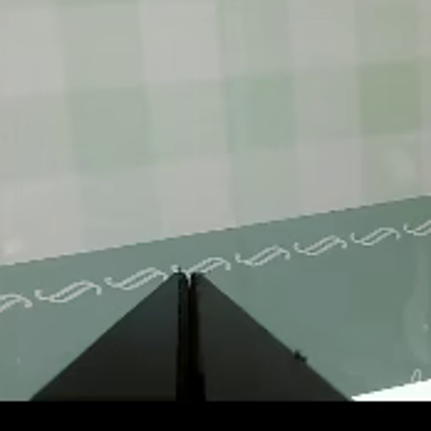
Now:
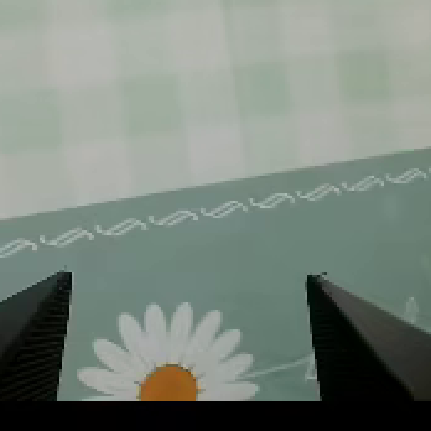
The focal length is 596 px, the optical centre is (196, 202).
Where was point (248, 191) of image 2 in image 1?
[227, 242]
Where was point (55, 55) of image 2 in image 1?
out of view
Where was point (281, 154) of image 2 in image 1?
[272, 196]
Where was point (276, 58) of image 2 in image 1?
[279, 70]
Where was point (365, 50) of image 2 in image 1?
[393, 64]
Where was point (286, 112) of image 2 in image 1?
[284, 142]
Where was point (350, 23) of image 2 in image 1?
[379, 26]
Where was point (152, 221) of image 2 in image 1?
[101, 279]
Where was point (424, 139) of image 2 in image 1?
out of view
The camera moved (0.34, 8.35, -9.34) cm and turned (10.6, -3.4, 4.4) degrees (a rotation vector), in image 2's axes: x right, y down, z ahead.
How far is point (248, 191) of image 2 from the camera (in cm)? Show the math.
Match in image 1: (227, 242)
Lens distortion: small
Corrected for the turn = (227, 242) rotated by (-10.6, 3.4, -4.4) degrees = (272, 352)
Parallax in y = 352 - 191 = 161 px
Pixels from centre = 352 - 202 = 150 px
Depth = (focal length × move down - pixels from centre × move ahead) / parallax = (596 × 8.35 - 150 × (-9.34)) / 161 = (4976.6 - (-1401)) / 161 = 6377.6 / 161 = 39.6 cm
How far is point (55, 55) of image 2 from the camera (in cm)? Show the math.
Match in image 1: out of view, so can't triangulate
Estimated depth ≈ 37.0 cm
